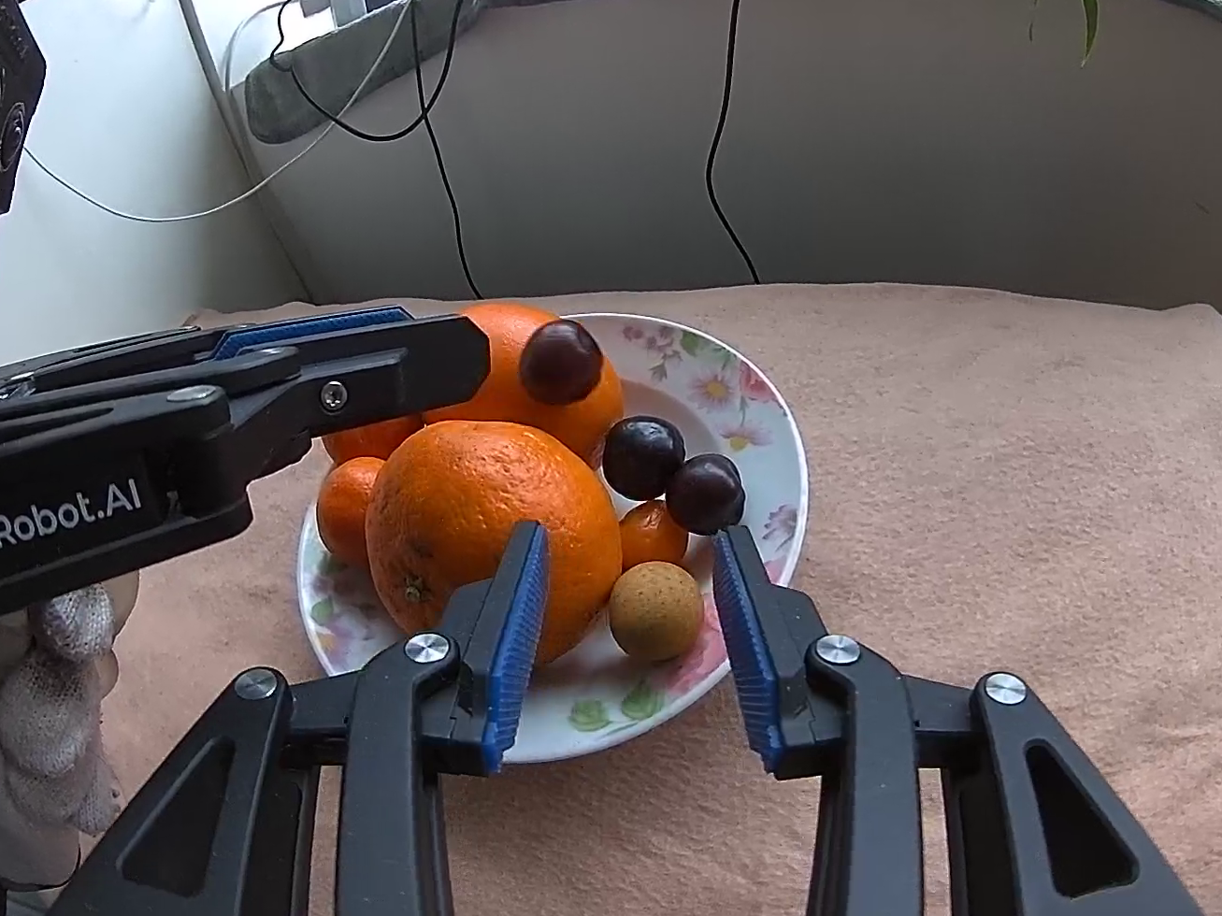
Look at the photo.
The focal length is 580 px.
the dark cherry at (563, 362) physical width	2.5 centimeters
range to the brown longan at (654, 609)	13.2 centimeters
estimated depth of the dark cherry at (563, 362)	16.6 centimeters
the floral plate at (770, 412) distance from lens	18.7 centimeters
